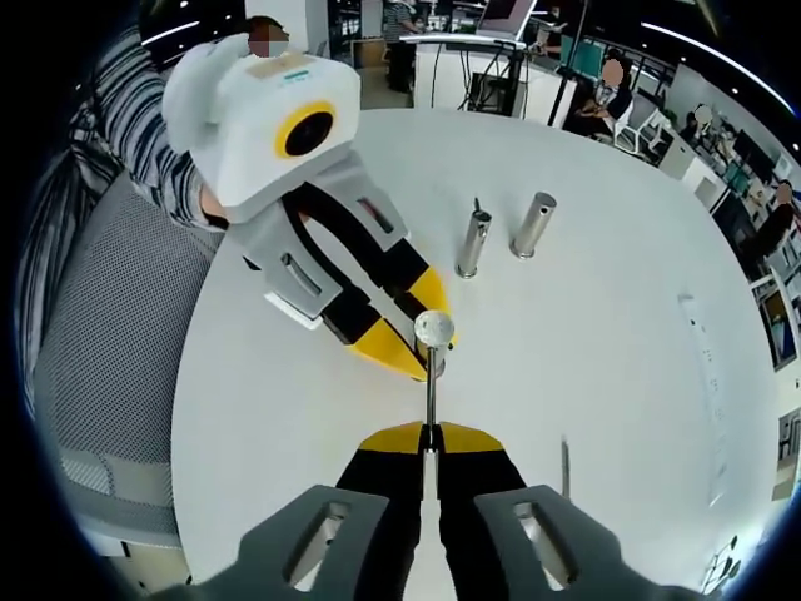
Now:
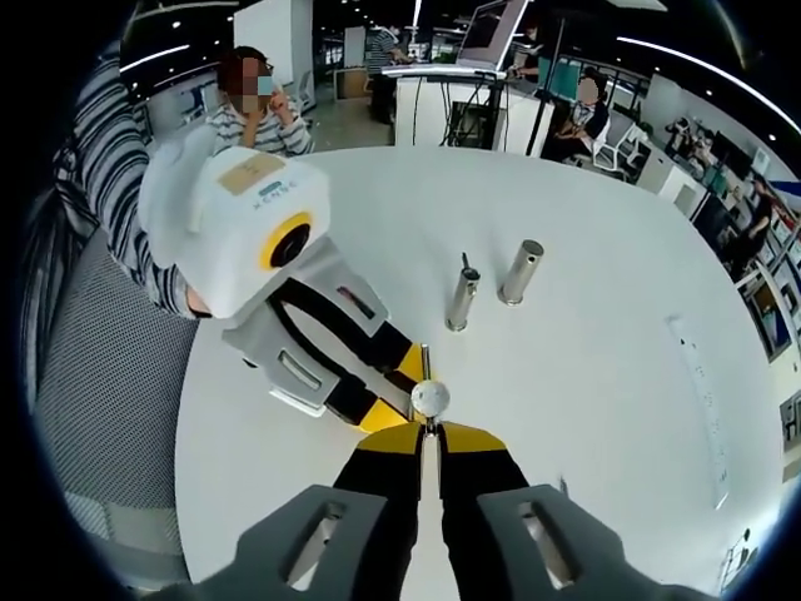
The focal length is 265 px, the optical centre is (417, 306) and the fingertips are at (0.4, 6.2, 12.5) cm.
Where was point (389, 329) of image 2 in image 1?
[406, 247]
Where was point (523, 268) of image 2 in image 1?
[535, 222]
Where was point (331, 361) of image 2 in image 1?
[336, 269]
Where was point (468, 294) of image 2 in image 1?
[479, 237]
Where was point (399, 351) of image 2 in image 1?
[413, 273]
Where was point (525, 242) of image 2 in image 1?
[537, 194]
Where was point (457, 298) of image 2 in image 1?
[468, 243]
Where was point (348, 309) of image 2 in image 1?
[365, 221]
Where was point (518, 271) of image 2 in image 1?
[530, 226]
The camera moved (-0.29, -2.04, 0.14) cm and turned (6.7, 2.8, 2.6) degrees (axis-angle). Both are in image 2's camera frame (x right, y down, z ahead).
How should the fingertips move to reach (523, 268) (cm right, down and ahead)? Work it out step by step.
In image 1: (535, 222)
Lens distortion: too large to triangulate
Estimated depth ~ 20.0 cm
Right of the camera ~ 8.6 cm
Down from the camera ~ -3.0 cm
Offset = (right, down, depth) - fingertips = (8.6, -3.0, 20.0) - (0.4, 6.2, 12.5) = (8.2, -9.2, 7.5) cm
Is that point where the fingertips would close? no
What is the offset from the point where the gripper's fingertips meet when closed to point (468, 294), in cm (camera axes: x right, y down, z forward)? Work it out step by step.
In image 1: (479, 237)
Lens distortion: too large to triangulate
Estimated depth ~ 17.7 cm
Right of the camera = (x - centre x) * depth / focal length = (468 - 417) * 17.7 / 265 = 3.4 cm
Down from the camera = (y - centre y) * depth / focal length = (294 - 306) * 17.7 / 265 = -0.8 cm
Offset = (right, down, depth) - fingertips = (3.4, -0.8, 17.7) - (0.4, 6.2, 12.5) = (3.0, -7.0, 5.2) cm
Is that point where the fingertips would close? no
